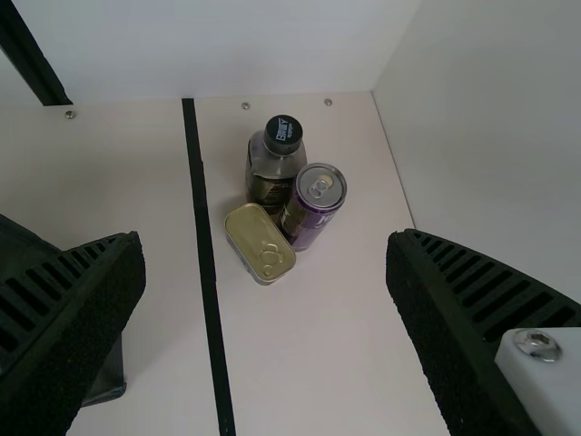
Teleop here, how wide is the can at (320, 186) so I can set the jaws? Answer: 5.2 centimetres.
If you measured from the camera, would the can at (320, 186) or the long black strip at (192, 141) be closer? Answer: The can.
